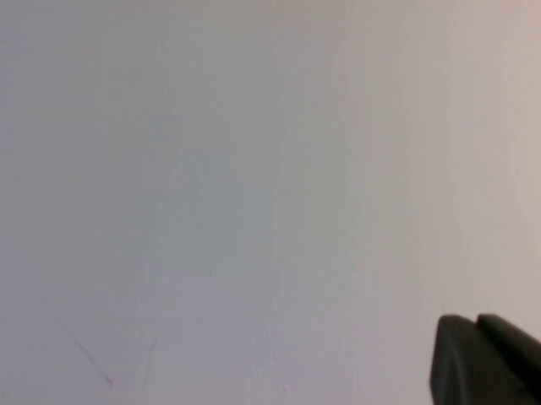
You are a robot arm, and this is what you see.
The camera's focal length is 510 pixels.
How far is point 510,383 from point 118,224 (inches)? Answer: approx. 18 inches
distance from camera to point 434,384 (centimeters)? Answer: approx. 12 centimeters
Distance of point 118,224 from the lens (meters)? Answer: approx. 0.50 meters
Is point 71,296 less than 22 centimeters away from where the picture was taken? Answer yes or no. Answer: no
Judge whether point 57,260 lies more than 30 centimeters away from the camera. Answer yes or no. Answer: yes
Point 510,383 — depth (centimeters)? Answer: approx. 8 centimeters
